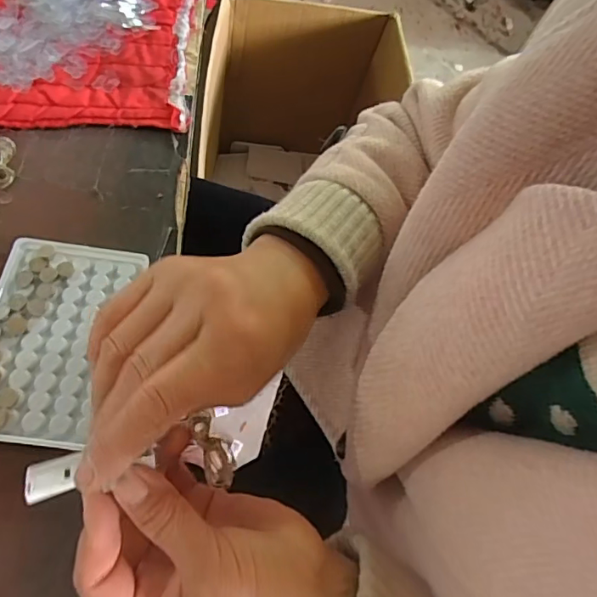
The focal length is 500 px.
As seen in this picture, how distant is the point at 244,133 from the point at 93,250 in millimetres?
868

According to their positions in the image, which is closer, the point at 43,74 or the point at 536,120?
the point at 536,120

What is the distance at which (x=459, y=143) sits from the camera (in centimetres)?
24.1

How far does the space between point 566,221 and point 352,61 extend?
0.904 meters

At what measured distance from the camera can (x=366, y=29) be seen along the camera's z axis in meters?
0.889

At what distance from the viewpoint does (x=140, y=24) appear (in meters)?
0.437

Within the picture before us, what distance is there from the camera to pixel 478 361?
0.722 feet

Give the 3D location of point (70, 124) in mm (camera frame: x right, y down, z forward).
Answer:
(-193, -148, 386)

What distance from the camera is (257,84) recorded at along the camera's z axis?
1.005m

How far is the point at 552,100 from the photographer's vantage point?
21.1cm

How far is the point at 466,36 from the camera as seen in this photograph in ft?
5.458

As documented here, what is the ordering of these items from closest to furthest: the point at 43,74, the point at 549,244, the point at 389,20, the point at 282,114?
the point at 549,244, the point at 43,74, the point at 389,20, the point at 282,114

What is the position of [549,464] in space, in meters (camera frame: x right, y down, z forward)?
(0.095, 0.061, 0.218)

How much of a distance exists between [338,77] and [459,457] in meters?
0.926

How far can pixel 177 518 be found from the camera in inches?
9.04

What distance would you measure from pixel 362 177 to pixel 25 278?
23.4 cm

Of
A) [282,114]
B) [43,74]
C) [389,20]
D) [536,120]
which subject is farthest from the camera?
[282,114]

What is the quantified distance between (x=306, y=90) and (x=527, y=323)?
0.958 metres

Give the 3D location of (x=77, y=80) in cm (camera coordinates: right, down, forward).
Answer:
(-19.8, -19.6, 40.3)

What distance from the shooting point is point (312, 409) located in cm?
41.5

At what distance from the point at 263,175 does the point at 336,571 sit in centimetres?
106.1

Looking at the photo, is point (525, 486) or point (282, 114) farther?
point (282, 114)

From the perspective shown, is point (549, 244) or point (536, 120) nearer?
point (549, 244)
